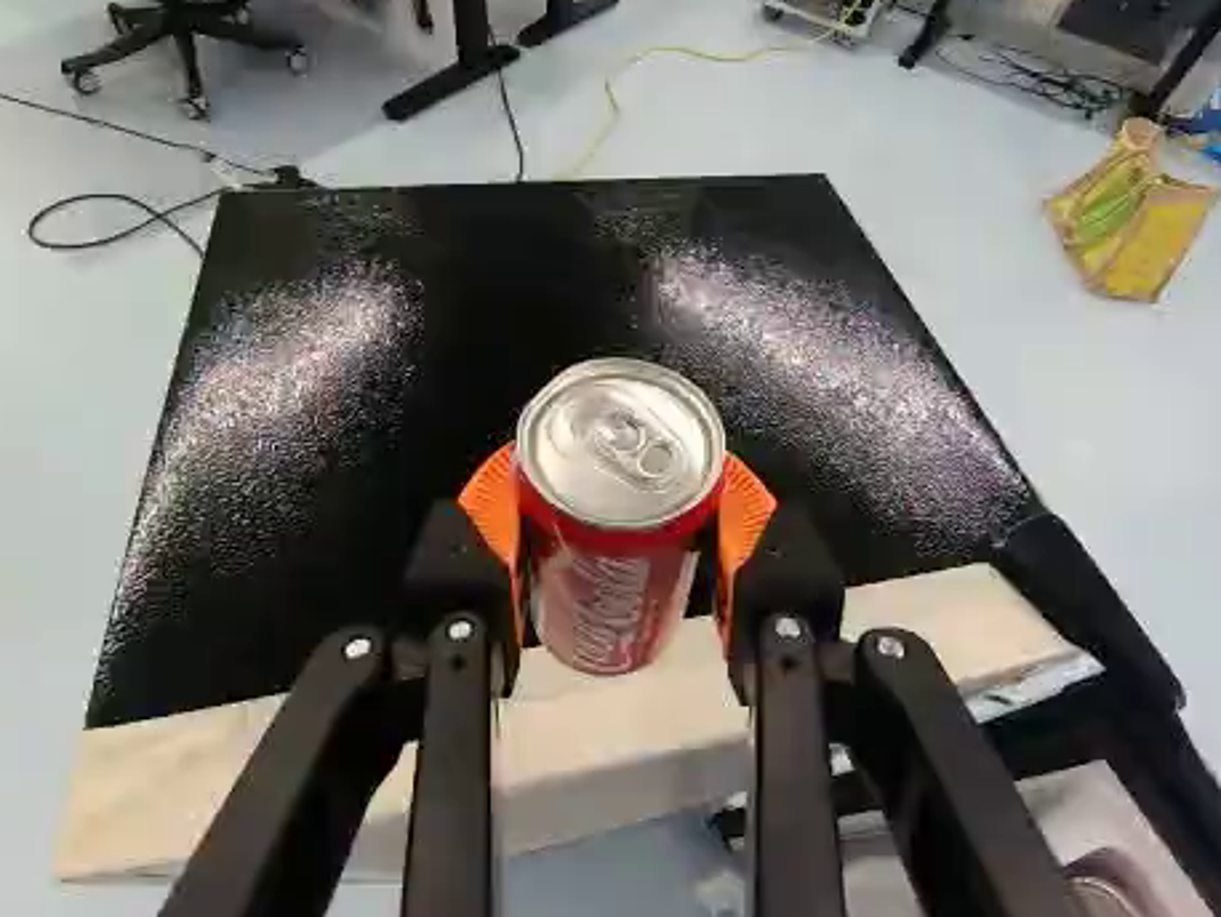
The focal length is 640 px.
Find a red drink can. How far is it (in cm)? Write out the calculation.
Pixel: (622, 438)
Opposite edges: (526, 517), (710, 517)
Apparent span = 710 - 526 = 184 px
Physical span ≈ 4.8 cm
Distance = focal length · physical span / apparent span = 640 · 4.8 / 184 = 16.7 cm
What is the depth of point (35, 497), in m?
1.067
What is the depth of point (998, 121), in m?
2.448
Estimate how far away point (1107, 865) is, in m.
0.306
